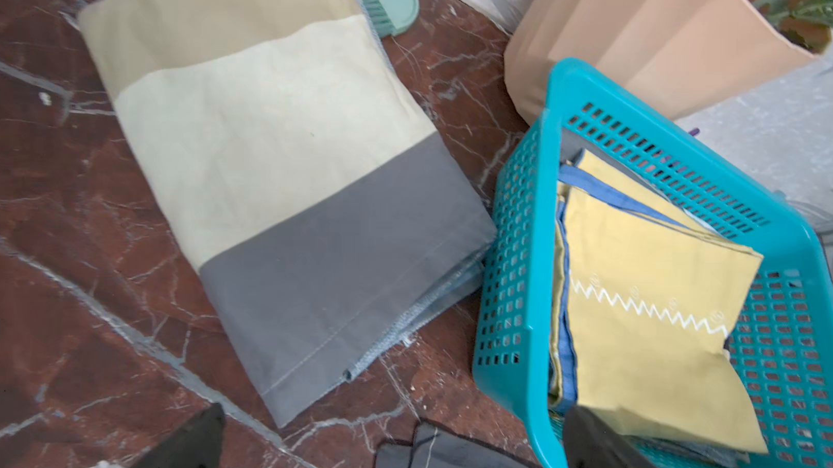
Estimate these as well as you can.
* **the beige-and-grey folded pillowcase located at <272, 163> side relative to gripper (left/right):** Left.
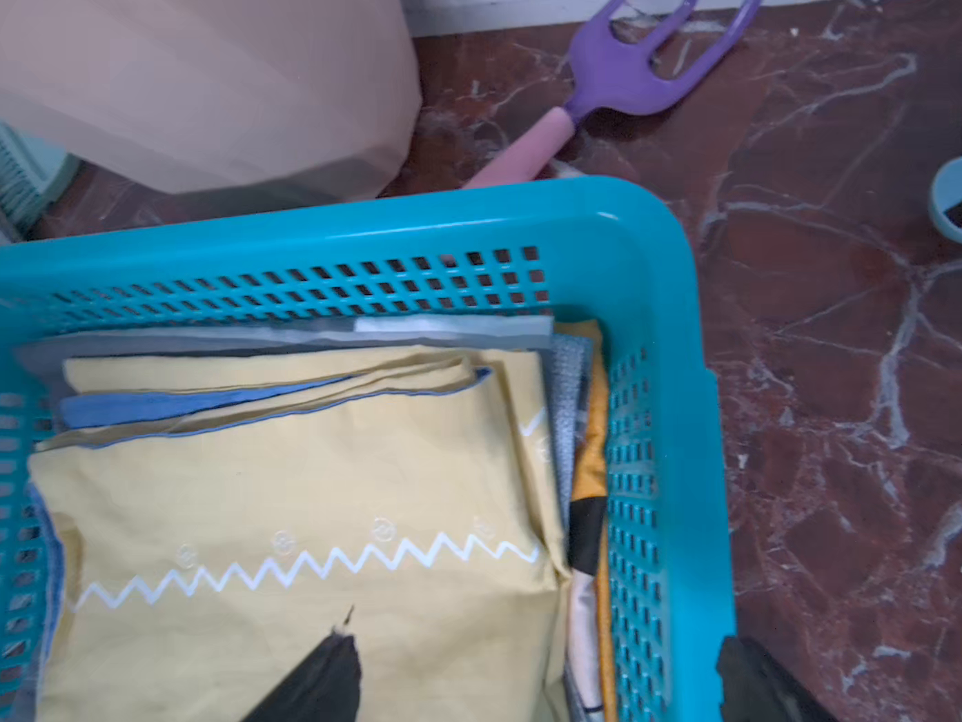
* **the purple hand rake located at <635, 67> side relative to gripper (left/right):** Right.
